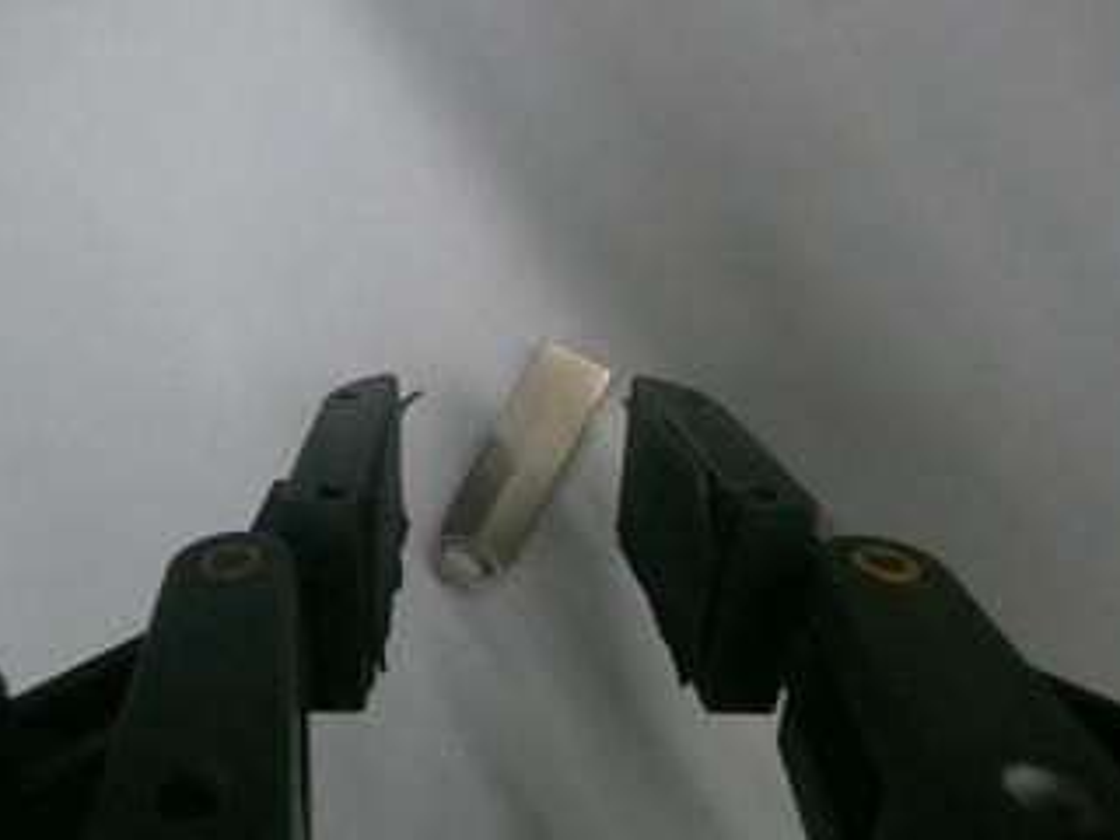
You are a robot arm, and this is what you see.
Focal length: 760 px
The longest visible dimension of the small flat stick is 40 mm.
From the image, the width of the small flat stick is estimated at 12 mm.
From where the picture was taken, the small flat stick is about 118 mm away.
